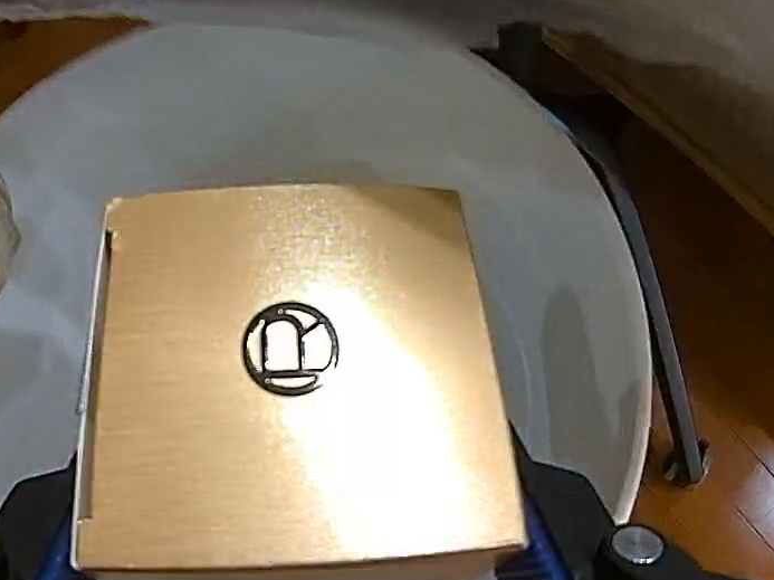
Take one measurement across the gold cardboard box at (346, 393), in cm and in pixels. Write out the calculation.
Real size ≈ 5.4 cm
Edge pixels: (84, 393), (500, 393)
Size in pixels = 500 - 84 = 416 px
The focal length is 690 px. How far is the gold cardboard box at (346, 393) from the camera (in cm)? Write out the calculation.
Distance from the camera = focal length · real size / size in pixels = 690 · 5.4 / 416 = 9.0 cm
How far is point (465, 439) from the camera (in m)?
0.082
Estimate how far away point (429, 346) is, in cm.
8.8
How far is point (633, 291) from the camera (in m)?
0.166
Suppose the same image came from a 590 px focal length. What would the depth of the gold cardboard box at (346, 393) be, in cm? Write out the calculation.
Distance from the camera = focal length · real size / size in pixels = 590 · 5.4 / 416 = 7.7 cm
